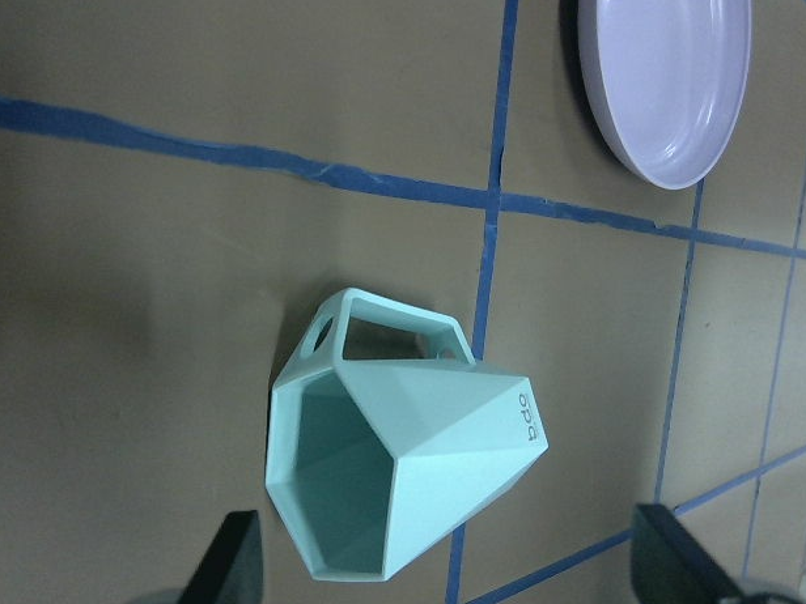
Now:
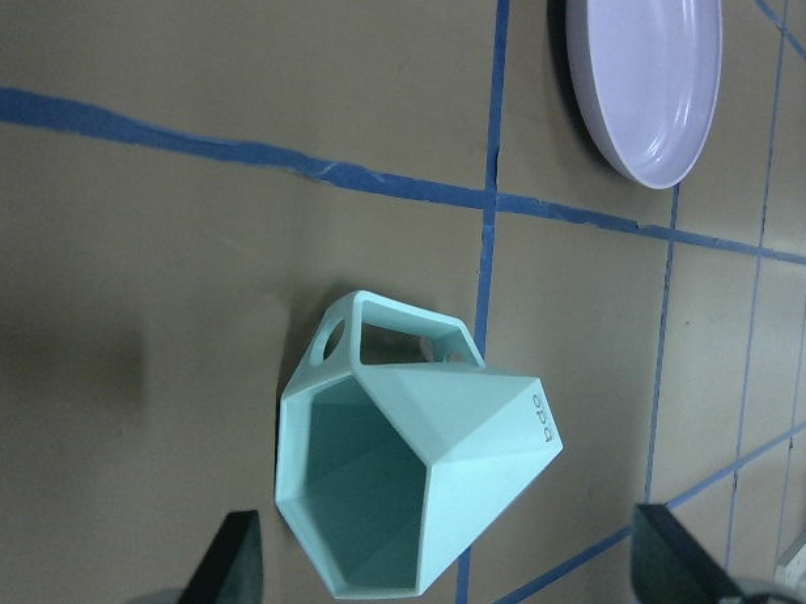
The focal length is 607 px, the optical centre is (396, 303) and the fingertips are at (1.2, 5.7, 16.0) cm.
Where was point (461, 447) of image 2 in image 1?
[433, 443]
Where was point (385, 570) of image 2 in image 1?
[361, 556]
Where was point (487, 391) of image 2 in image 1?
[468, 389]
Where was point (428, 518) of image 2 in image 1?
[394, 509]
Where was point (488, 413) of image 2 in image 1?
[465, 411]
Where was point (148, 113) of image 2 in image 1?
[148, 120]
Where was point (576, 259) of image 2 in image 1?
[585, 259]
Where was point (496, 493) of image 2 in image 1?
[470, 488]
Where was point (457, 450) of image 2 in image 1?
[428, 445]
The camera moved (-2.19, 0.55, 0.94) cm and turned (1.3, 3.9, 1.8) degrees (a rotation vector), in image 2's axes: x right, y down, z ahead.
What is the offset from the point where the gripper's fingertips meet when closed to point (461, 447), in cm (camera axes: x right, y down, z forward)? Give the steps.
Match in image 1: (433, 443)
Lens distortion: small
Corrected for the turn = (433, 443) rotated by (-1.3, -3.9, -1.8) degrees = (396, 457)
Shift in x = 396 - 461 = -65 px
Pixels from centre = 396 - 396 = 0 px
Depth = (focal length × move right - pixels from centre × move ahead) / shift = (607 × (-2.19) - 0 × 0.94) / (-65) = (-1329.33 - 0) / (-65) = -1329.33 / (-65) = 20.5 cm
Right of the camera = (x - centre x) × depth / focal length = (461 - 396) × 20.5 / 607 = 2.2 cm
Down from the camera = (y - centre y) × depth / focal length = (447 - 303) × 20.5 / 607 = 4.9 cm
Offset = (right, down, depth) - fingertips = (2.2, 4.9, 20.5) - (1.2, 5.7, 16.0) = (1.0, -0.8, 4.5) cm
Would the fingertips close on that exact spot? no
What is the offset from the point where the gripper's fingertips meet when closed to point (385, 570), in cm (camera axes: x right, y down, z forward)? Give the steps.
Match in image 1: (361, 556)
Lens distortion: small
Corrected for the turn = (361, 556) rotated by (-1.3, -3.9, -1.8) degrees = (327, 576)
Shift in x = 327 - 385 = -58 px
Pixels from centre = 327 - 396 = -69 px
Depth = (focal length × move right - pixels from centre × move ahead) / shift = (607 × (-2.19) - (-69) × 0.94) / (-58) = (-1329.33 - (-64.86)) / (-58) = -1264.47 / (-58) = 21.8 cm
Right of the camera = (x - centre x) × depth / focal length = (385 - 396) × 21.8 / 607 = -0.4 cm
Down from the camera = (y - centre y) × depth / focal length = (570 - 303) × 21.8 / 607 = 9.6 cm
Offset = (right, down, depth) - fingertips = (-0.4, 9.6, 21.8) - (1.2, 5.7, 16.0) = (-1.6, 3.9, 5.8) cm
Would the fingertips close on that exact spot? no
